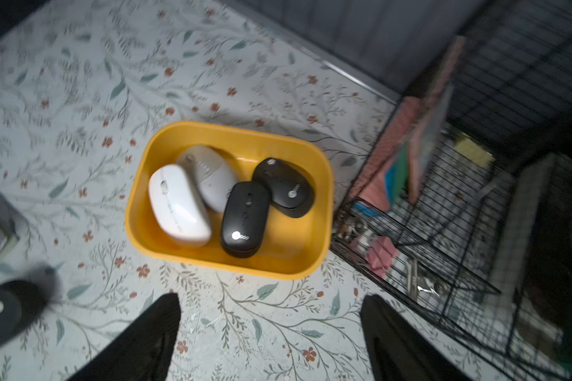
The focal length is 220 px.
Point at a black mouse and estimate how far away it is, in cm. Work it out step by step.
Pixel: (290, 189)
Endpoints: (260, 162), (308, 211)
Apparent size = √((308 - 260)² + (211 - 162)²) = 69 px
Actual size ≈ 9.4 cm
Depth = focal length × actual size / apparent size = 220 × 9.4 / 69 = 30.0 cm
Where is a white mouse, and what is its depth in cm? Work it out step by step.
Pixel: (178, 206)
Endpoints: (160, 168), (195, 246)
Apparent size = √((195 - 160)² + (246 - 168)²) = 85 px
Actual size ≈ 10.1 cm
Depth = focal length × actual size / apparent size = 220 × 10.1 / 85 = 26.1 cm
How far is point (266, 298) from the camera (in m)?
0.301
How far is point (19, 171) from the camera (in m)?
0.326
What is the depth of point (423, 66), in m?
0.348
